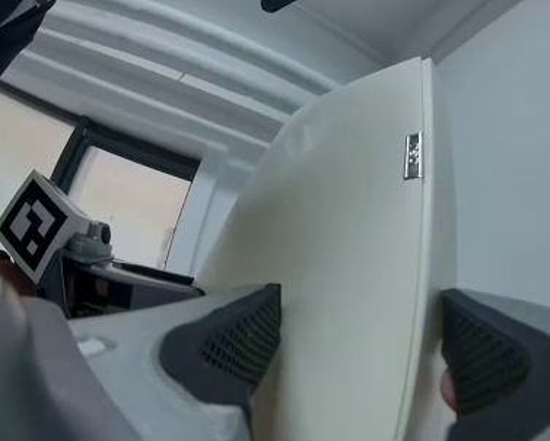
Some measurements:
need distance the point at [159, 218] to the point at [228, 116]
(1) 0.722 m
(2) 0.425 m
(1) 0.722 m
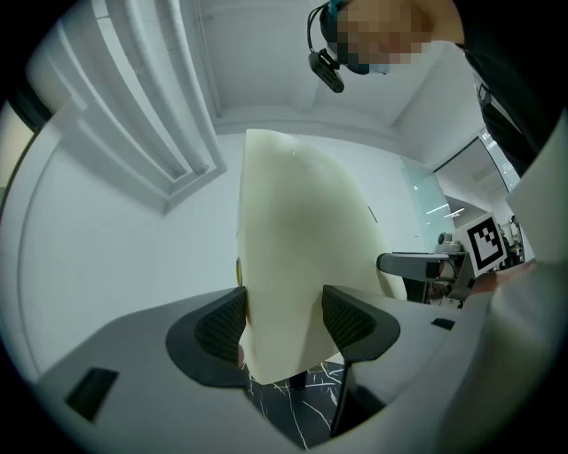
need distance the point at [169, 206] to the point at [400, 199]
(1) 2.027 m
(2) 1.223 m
(1) 2.027 m
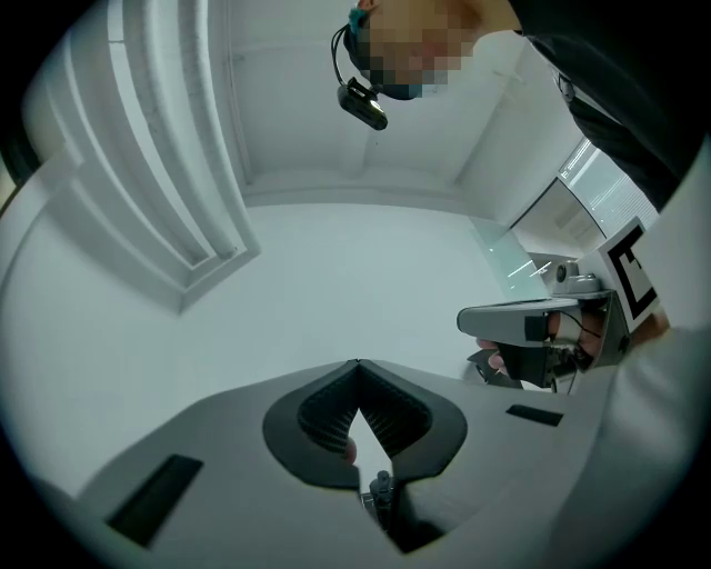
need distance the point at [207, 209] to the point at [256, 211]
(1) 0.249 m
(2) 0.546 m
(2) 0.546 m
